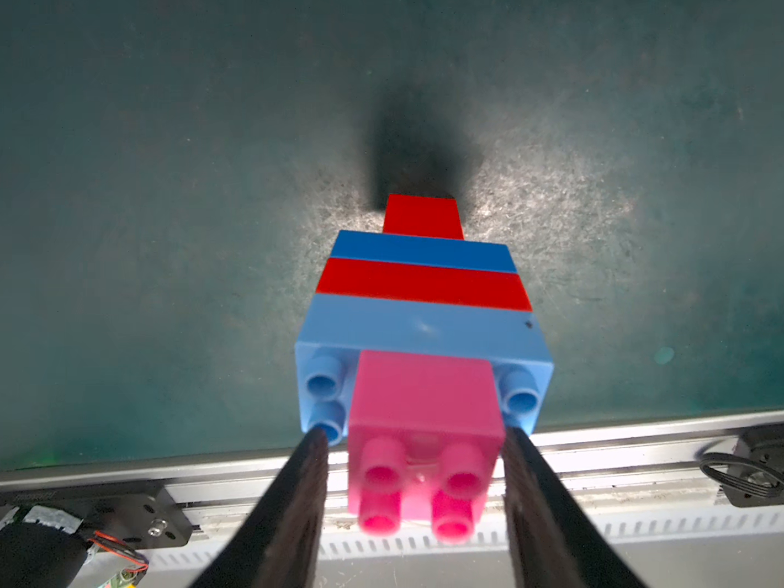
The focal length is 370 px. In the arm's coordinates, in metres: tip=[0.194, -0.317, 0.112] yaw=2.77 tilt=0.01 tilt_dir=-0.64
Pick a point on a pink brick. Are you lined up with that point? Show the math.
Pink brick: at (425, 401)
Going straight down, the gripper lands at: (414, 458)
Offset right in the image: about 0.003 m
Offset up in the image: about 0.026 m
Image right, in the arm's axes = (cos(yaw), sin(yaw)) = (cos(2.77), sin(2.77)) = (-0.932, 0.363)
Image up, in the arm's axes = (-sin(yaw), cos(yaw)) = (-0.363, -0.932)
Move = offset right * image right + offset up * image up = 0.003 * (-0.932, 0.363) + 0.026 * (-0.363, -0.932) = (-0.012, -0.023) m
New position = tip + move = (0.194, -0.317) + (-0.012, -0.023) = (0.182, -0.340) m
Length of the move = sqrt((-0.012)^2 + (-0.023)^2) = 0.026 m
Lined up (within 0.02 m)? 0.026 >= 0.02, so no
